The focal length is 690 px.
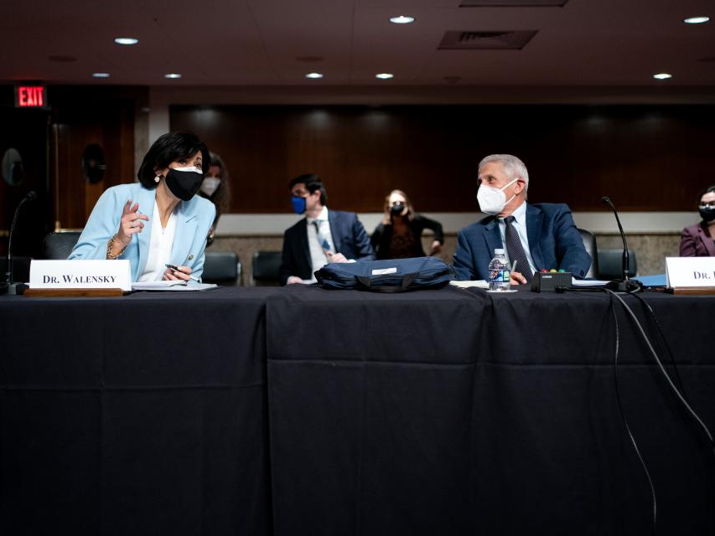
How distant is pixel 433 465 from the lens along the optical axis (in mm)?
1774

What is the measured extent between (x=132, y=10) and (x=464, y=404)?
14.7 feet

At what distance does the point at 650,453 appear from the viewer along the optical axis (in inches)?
70.8

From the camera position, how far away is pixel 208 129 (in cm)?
827

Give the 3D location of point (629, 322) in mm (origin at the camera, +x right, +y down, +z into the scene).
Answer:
(704, 140, 1797)

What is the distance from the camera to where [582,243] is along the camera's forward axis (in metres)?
3.04

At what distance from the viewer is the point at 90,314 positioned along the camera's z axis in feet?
5.83

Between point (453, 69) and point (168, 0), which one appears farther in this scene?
point (453, 69)

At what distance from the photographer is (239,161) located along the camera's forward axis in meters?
8.31

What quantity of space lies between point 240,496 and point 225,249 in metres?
6.56

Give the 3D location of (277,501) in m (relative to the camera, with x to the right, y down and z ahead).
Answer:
(-0.20, 0.59, 1.75)

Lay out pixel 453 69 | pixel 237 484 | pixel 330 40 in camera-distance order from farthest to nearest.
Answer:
pixel 453 69, pixel 330 40, pixel 237 484

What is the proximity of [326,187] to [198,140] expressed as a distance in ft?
18.7

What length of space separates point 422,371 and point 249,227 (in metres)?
6.66

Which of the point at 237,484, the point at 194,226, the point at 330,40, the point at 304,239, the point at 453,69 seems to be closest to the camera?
the point at 237,484

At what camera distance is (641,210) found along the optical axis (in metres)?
8.34

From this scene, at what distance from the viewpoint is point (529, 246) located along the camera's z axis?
308 centimetres

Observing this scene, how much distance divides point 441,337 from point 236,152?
692 cm

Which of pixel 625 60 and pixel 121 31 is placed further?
pixel 625 60

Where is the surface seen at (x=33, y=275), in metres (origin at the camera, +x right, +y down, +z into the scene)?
(-0.93, 0.02, 1.98)

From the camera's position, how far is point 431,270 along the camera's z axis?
211 centimetres

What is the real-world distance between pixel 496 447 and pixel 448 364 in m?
0.25

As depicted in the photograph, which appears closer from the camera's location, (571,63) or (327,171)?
(571,63)
